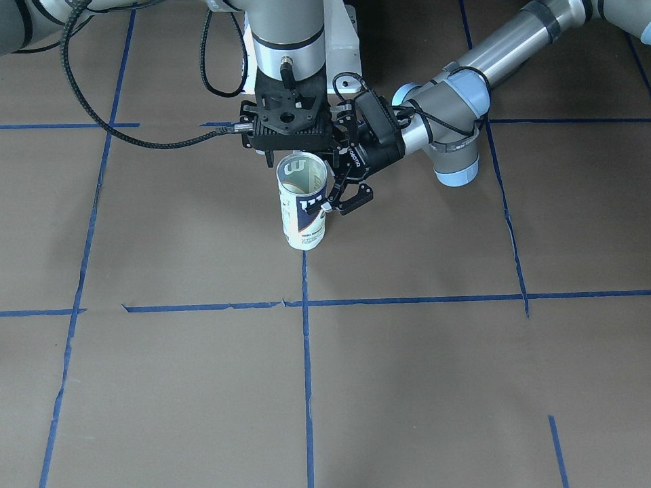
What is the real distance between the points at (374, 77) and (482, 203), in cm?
38.1
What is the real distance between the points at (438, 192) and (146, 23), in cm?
78.3
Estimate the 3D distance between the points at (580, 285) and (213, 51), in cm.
92.1
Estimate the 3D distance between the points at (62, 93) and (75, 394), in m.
0.64
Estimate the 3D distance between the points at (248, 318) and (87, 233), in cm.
35.0
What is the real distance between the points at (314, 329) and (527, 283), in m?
0.40
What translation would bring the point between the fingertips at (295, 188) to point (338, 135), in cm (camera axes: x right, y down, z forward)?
6.7, -5.7, -10.9
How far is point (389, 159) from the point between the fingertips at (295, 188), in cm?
15.2
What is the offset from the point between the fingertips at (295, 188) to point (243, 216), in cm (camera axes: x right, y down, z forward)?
-11.5, 3.2, 17.2
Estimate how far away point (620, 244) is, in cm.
91.4
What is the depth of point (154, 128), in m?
0.97
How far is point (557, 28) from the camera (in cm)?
81.1
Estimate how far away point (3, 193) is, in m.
0.90
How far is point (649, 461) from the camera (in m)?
0.75
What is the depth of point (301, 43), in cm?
45.3
